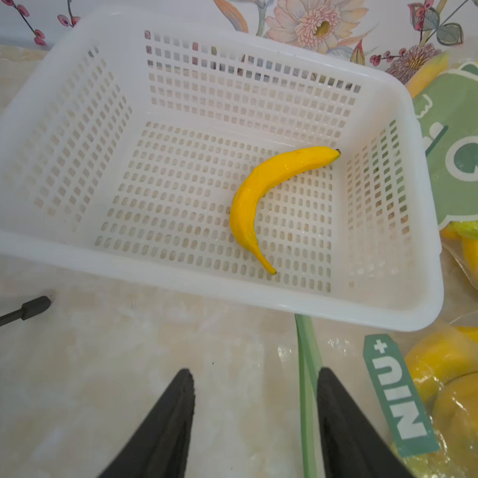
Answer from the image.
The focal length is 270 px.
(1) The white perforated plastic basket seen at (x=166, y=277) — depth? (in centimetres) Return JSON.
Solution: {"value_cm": 18}
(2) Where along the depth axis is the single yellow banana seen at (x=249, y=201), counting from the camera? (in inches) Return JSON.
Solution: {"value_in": 11}
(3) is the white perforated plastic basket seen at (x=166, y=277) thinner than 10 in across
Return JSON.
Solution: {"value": false}
